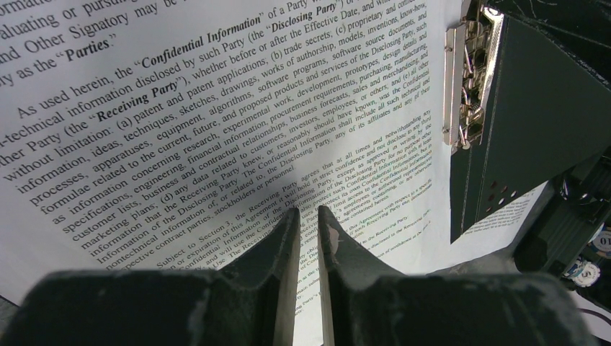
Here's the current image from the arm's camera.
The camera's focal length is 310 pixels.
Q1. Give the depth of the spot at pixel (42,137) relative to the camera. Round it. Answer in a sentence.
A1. The camera is separated from the spot at pixel (42,137) by 9 cm.

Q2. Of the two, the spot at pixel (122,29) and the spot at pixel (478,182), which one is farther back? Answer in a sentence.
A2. In terms of distance to the camera, between the spot at pixel (122,29) and the spot at pixel (478,182) the larger belongs to the spot at pixel (478,182).

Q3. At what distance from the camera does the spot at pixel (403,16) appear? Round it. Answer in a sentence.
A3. The camera sees the spot at pixel (403,16) at a depth of 13 cm.

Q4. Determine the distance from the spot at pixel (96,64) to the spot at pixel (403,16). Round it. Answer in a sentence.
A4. The spot at pixel (96,64) and the spot at pixel (403,16) are 11 cm apart.

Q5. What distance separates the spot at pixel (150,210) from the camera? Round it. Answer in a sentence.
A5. From the lens, the spot at pixel (150,210) is about 11 cm away.

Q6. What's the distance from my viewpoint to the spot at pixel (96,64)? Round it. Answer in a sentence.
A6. The range from the camera to the spot at pixel (96,64) is 8 cm.

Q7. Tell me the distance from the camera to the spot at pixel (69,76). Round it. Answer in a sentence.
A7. The spot at pixel (69,76) lies at roughly 8 cm from the camera.

